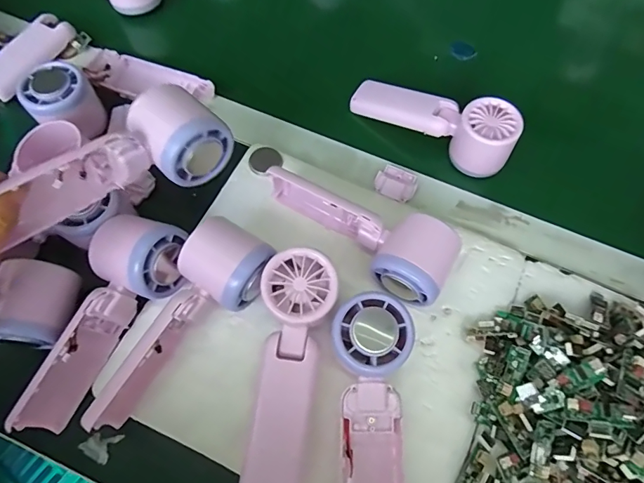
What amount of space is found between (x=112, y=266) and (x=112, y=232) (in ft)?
0.090

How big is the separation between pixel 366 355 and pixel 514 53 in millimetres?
692

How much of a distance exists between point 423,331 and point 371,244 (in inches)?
3.18

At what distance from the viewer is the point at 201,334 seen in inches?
13.55

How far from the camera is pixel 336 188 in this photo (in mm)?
404

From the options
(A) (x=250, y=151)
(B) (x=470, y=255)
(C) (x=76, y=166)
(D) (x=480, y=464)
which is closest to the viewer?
(C) (x=76, y=166)

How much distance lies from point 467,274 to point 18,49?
0.483 meters

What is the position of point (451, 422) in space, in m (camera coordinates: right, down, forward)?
(0.096, 0.134, 0.319)

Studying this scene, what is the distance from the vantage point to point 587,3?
2.229 feet

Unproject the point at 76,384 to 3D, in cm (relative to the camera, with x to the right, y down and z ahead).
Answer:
(-17.8, 10.4, 32.8)

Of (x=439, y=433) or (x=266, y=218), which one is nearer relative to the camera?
(x=439, y=433)

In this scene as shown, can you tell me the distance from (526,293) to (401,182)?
0.479ft

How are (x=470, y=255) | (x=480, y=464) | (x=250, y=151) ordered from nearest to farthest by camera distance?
(x=480, y=464), (x=470, y=255), (x=250, y=151)

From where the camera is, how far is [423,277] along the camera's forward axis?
12.60 inches

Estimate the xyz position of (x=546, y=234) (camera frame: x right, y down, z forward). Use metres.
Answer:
(0.210, -0.007, 0.399)

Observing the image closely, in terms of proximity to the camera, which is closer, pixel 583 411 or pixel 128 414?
pixel 583 411

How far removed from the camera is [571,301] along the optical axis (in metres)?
0.356

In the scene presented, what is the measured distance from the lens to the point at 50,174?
0.268 m

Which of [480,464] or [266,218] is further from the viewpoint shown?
[266,218]

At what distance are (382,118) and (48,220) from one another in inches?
12.07

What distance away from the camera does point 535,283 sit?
36.4cm

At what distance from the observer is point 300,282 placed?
30.6 centimetres

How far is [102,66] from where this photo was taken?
45.3cm
